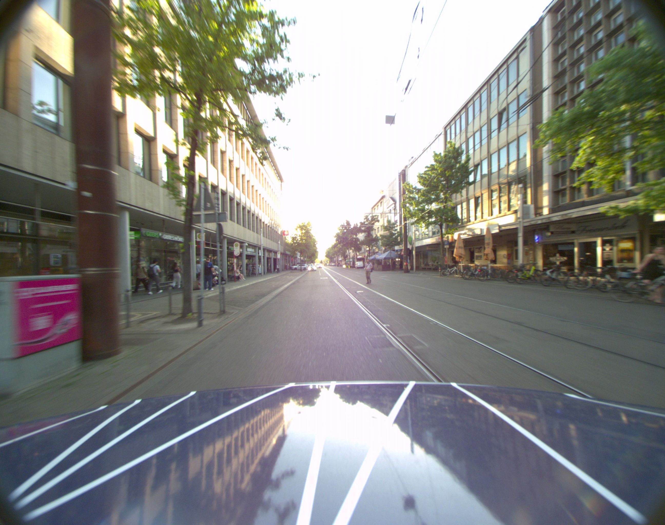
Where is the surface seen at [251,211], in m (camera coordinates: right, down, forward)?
(-9.23, -5.95, 26.16)

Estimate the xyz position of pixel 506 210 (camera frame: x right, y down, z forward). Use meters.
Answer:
(15.30, -4.88, 20.75)

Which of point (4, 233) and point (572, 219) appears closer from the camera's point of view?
point (4, 233)

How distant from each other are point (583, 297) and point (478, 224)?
48.3 feet

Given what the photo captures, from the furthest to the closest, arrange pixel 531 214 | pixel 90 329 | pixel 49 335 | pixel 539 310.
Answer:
pixel 531 214
pixel 539 310
pixel 90 329
pixel 49 335

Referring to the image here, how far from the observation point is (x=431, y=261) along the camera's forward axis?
32.2m

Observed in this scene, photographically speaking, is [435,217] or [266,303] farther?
[435,217]

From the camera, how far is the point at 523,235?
13.9m

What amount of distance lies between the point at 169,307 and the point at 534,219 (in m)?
21.4

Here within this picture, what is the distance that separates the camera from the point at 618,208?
8.67 meters

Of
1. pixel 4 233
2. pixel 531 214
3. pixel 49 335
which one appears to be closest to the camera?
pixel 49 335

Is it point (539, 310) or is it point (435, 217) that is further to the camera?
point (435, 217)

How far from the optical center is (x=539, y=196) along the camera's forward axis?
16058 mm

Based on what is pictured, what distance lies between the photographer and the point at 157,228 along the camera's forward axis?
45.9 ft

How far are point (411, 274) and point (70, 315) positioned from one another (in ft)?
86.8

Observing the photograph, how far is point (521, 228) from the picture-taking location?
14039 mm

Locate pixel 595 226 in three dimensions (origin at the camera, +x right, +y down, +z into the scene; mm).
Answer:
(14520, -2140, 12953)

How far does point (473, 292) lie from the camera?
11.4 metres

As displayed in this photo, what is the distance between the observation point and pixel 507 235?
18925 mm

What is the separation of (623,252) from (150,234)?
23307 millimetres

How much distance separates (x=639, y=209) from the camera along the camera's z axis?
26.0 feet

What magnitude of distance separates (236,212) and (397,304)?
18.0 meters

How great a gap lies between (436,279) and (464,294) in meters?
8.20
